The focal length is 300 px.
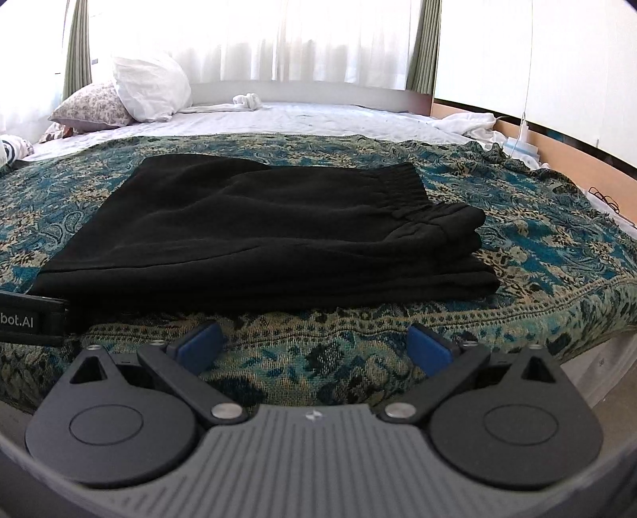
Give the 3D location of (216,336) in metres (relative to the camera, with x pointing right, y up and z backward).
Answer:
(-0.046, -0.037, -0.127)

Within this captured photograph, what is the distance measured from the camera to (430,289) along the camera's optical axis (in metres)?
0.18

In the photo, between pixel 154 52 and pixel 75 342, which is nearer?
pixel 75 342

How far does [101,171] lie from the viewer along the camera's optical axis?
0.40 metres

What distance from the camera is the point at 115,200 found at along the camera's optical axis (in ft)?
0.83

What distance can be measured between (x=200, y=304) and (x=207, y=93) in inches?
69.92

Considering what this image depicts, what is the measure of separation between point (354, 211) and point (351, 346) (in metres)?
0.12

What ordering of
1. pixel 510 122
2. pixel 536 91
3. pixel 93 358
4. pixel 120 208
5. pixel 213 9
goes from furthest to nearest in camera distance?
pixel 213 9 → pixel 510 122 → pixel 536 91 → pixel 120 208 → pixel 93 358

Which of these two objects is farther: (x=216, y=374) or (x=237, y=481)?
(x=216, y=374)

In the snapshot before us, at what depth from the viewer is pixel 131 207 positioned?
0.816 feet

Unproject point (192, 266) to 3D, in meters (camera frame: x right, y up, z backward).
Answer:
(-0.071, -0.006, -0.157)

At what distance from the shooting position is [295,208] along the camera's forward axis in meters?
0.24

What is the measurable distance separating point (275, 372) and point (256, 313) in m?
0.04

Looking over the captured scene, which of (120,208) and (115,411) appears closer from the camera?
(115,411)

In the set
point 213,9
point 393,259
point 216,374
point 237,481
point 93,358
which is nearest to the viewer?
point 237,481

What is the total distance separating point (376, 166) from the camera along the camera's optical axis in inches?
18.35

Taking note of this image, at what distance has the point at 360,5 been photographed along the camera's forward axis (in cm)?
131.9

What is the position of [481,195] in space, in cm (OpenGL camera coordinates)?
(23.7, 8.6, -37.5)

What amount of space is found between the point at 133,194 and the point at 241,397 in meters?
0.24

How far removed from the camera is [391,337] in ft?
0.50

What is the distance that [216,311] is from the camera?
0.16 m

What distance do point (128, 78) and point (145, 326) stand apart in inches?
48.32

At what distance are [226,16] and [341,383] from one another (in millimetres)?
1950
